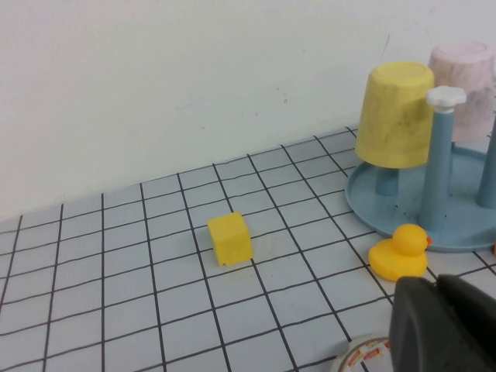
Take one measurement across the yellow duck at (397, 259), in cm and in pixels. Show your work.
Physical size ≈ 5.3 cm
Edge pixels: (379, 274), (428, 237)
Size in the image = √((428 − 379)² + (274 − 237)²) = 61 px
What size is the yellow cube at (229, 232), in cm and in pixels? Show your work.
Physical size ≈ 4.8 cm
Edge pixels: (225, 215), (236, 263)
Size in the image = √((236 − 225)² + (263 − 215)²) = 49 px
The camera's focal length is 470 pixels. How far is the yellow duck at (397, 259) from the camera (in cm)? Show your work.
Distance = focal length × physical size ÷ size in the image = 470 × 5.3 ÷ 61 = 40.8 cm
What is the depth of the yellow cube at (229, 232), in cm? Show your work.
Distance = focal length × physical size ÷ size in the image = 470 × 4.8 ÷ 49 = 46.0 cm
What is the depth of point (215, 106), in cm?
60.0
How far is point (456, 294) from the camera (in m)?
0.102
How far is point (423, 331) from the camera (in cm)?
8.7
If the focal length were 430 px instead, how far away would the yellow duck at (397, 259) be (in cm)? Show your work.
Distance = focal length × physical size ÷ size in the image = 430 × 5.3 ÷ 61 = 37.4 cm
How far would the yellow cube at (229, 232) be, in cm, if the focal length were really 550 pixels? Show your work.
Distance = focal length × physical size ÷ size in the image = 550 × 4.8 ÷ 49 = 53.9 cm
